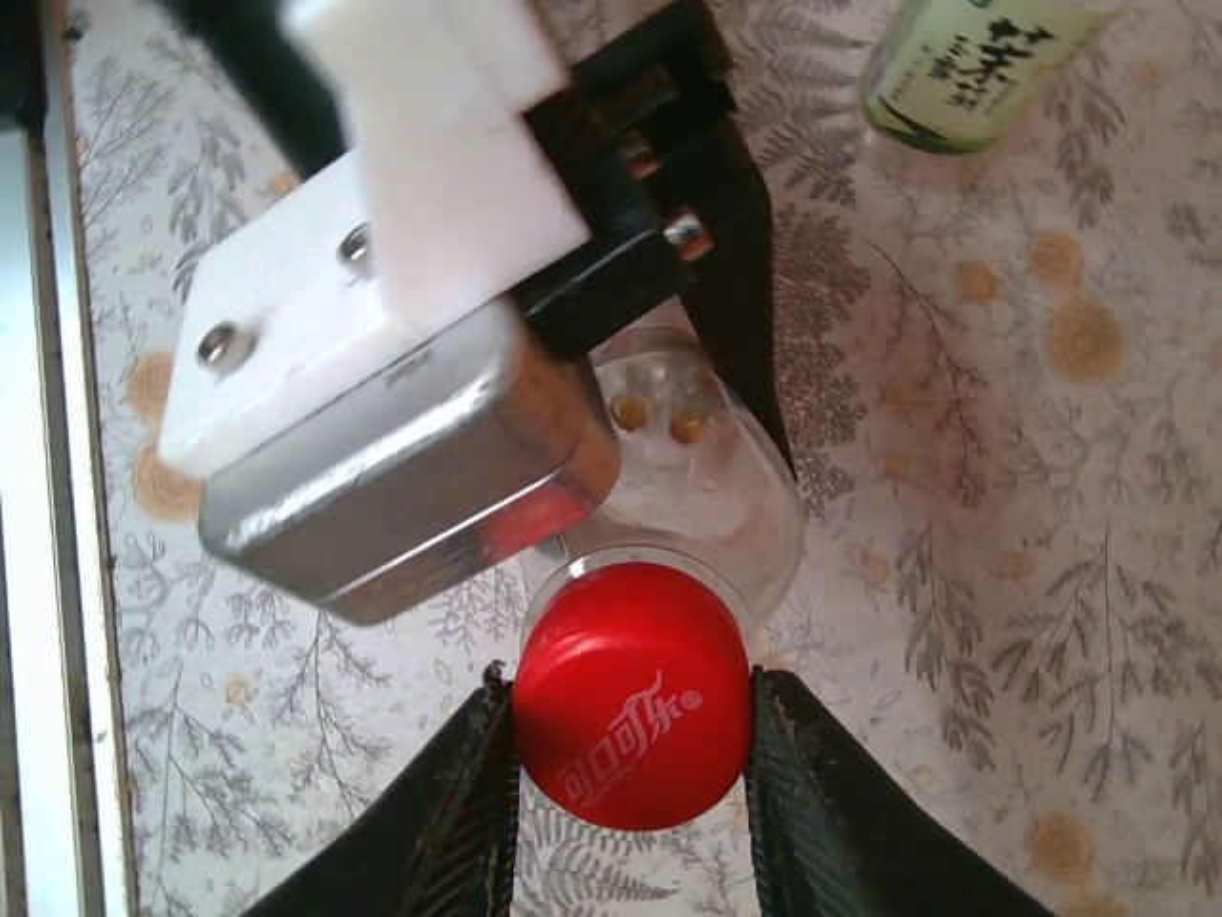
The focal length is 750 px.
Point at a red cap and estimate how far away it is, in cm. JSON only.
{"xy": [634, 673], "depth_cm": 8.7}
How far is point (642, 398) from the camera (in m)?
0.143
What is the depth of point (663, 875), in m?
0.305
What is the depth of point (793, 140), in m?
0.340
